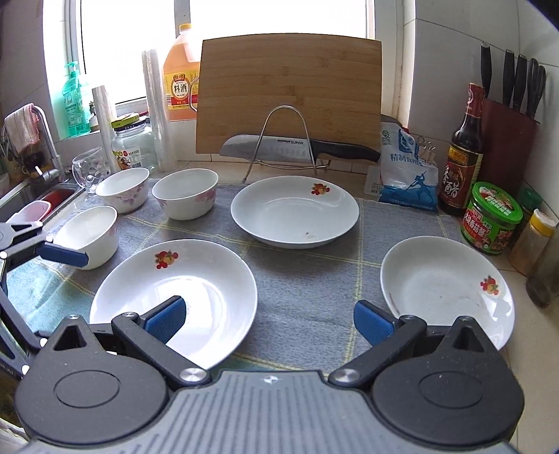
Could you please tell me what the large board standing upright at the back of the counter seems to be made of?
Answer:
Wood
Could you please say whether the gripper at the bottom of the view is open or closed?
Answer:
It appears open.
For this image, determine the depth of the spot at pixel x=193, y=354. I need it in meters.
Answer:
about 0.217 m
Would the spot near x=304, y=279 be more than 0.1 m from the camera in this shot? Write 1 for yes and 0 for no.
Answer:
1
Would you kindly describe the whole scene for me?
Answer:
This is a kitchen counter by a window, with three white plates and several white cups set out on it. A large board stands upright at the back, with a dark bottle, a jar with a green lid and some knives to the right. On the left there are a sink area, a glass mug and bottles near the window, and black gripper parts show at the bottom.
